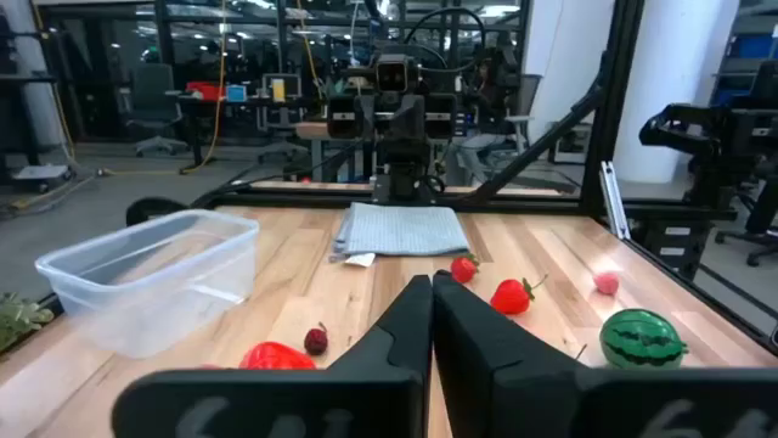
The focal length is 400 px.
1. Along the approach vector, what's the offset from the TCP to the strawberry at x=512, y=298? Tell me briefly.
About 11.1 inches, forward only.
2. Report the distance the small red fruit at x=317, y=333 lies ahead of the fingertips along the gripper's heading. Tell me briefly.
Around 8.7 inches to go.
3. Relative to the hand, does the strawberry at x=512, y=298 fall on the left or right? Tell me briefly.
Right, no doubt.
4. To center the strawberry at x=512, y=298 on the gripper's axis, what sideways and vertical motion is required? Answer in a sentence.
To line the gripper up with the strawberry at x=512, y=298 in its own frame, it should move 4.7 inches right and 6.6 inches down.
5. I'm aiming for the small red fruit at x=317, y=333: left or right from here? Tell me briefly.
Easy: left.
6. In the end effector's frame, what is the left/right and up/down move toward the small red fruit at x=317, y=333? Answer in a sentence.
Move the gripper 3.3 inches left and 6.8 inches down.
